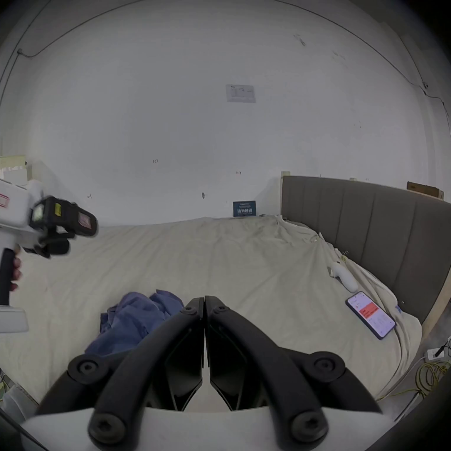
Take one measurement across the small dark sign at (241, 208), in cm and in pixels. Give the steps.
Physical span ~ 17.4 cm
Edges: (233, 209), (255, 208)
Span in pixels = sqrt((255 - 233)**2 + (209 - 208)**2) = 22 px
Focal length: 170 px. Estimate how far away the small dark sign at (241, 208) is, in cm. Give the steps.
Distance = focal length * physical span / span in pixels = 170 * 17.4 / 22 = 134.5 cm
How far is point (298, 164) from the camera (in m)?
1.15
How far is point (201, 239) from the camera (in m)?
0.83
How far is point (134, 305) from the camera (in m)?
0.29
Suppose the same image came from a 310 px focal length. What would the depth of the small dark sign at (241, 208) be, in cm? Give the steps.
Distance = focal length * physical span / span in pixels = 310 * 17.4 / 22 = 245.2 cm
